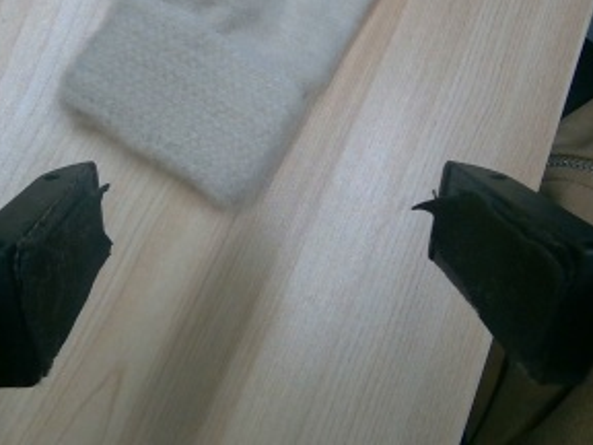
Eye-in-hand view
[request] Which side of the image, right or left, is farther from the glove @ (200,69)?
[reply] right
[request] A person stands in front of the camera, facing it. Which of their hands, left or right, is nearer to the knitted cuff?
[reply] right
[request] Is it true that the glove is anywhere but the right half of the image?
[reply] yes
